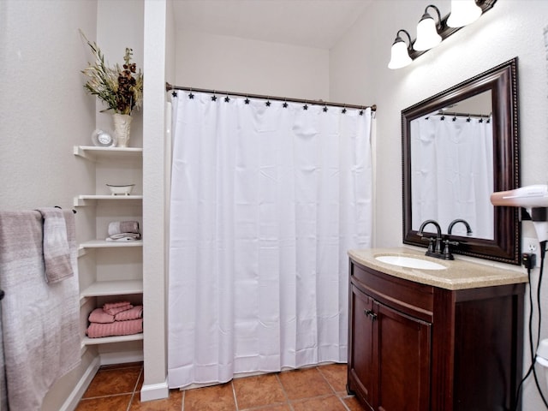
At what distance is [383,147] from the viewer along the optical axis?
2193 mm

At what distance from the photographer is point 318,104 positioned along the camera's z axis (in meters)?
2.12

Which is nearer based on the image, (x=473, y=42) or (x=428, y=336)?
(x=428, y=336)

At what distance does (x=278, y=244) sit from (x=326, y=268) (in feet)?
1.52

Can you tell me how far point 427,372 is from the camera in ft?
3.74

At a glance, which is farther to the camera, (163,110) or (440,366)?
(163,110)

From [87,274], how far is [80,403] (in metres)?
0.83

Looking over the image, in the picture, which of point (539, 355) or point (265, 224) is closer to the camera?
point (539, 355)

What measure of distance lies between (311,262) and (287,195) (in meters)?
0.56

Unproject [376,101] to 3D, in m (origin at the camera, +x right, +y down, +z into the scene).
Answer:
(0.87, -0.88, 2.26)

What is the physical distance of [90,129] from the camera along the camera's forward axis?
2002mm

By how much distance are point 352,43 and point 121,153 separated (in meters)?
2.32

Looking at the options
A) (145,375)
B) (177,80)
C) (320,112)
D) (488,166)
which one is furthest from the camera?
(177,80)

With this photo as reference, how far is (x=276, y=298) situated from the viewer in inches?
78.8

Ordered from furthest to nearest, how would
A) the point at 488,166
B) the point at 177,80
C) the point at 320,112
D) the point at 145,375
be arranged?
1. the point at 177,80
2. the point at 320,112
3. the point at 145,375
4. the point at 488,166

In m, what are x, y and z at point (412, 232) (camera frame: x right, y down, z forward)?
(0.97, 0.19, 1.88)

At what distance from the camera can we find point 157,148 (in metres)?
1.78

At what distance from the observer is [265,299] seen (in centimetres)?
199

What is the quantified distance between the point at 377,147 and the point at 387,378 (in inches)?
65.9

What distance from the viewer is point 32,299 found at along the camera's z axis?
1085mm

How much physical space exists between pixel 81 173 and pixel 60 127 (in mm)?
407

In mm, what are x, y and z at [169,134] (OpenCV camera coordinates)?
(-732, -503, 1876)

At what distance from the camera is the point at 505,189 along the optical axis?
1268mm
